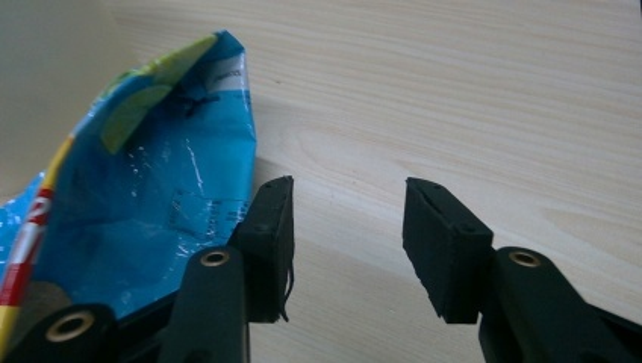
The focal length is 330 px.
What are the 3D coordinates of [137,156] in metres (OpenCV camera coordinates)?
(-0.106, -0.014, 0.189)

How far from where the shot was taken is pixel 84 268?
0.527 ft

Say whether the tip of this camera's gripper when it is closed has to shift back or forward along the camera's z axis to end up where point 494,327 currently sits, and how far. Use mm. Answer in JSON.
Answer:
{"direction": "back", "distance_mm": 46}

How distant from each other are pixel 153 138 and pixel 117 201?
42mm

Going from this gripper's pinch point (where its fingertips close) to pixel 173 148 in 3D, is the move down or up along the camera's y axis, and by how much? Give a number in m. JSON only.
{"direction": "up", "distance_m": 0.026}

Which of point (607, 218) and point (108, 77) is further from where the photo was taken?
point (108, 77)

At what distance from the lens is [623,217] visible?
18.2cm

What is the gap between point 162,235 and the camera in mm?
181

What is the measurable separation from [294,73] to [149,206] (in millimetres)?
146

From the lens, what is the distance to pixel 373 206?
196 mm

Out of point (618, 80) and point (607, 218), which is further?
point (618, 80)

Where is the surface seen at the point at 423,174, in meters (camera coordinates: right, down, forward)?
(0.064, -0.004, 0.204)

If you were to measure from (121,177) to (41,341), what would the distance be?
149 mm

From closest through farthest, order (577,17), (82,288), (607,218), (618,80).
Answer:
(82,288), (607,218), (618,80), (577,17)

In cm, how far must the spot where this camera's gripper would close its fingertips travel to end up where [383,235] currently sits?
8.3

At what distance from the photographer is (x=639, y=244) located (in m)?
0.17

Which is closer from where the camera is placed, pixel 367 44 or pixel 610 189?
pixel 610 189

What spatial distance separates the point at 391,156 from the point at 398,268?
0.07m

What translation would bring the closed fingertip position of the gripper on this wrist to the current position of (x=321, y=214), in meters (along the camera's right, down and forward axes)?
(-0.008, 0.013, 0.083)

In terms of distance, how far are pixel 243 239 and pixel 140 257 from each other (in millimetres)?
131

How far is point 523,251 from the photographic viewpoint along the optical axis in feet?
0.23

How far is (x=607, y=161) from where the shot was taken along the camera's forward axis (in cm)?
20.1

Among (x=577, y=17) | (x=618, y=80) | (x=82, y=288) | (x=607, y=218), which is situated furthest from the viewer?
(x=577, y=17)

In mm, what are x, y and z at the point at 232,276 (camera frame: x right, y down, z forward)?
(-17, 18, 64)

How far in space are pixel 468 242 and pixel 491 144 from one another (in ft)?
0.55

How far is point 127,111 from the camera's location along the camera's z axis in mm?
169

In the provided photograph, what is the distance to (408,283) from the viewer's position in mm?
172
